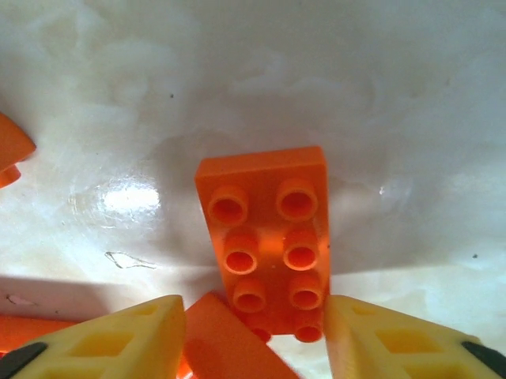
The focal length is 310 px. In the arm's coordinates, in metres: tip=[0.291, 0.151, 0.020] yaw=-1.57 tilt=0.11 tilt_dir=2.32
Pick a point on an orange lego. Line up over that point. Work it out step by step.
Orange lego: at (264, 199)
Spot straight below the gripper: (255, 310)
Error right in the picture ≈ 0.002 m
Error up in the picture ≈ 0.037 m
Picture right, in the arm's axes = (cos(yaw), sin(yaw)) = (cos(-1.57), sin(-1.57)) = (0.001, -1.000)
Picture up, in the arm's axes = (-sin(yaw), cos(yaw)) = (1.000, 0.001)
Move = error right · picture right + error up · picture up = 0.002 · (0.001, -1.000) + 0.037 · (1.000, 0.001) = (0.037, -0.002) m
Target = tip + move = (0.291, 0.151) + (0.037, -0.002) = (0.328, 0.149) m
Length of the move = √(0.037² + (-0.002)²) = 0.037 m
Lined up before moving (within 0.02 m)? 0.037 ≥ 0.02, so no
